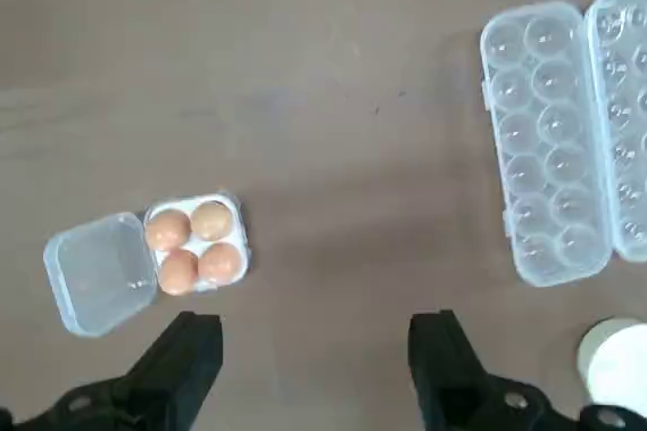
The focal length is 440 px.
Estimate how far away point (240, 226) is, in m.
0.475
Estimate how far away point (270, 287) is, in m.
0.515
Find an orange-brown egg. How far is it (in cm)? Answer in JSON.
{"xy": [167, 229], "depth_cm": 45.1}
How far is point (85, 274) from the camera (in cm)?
40.9
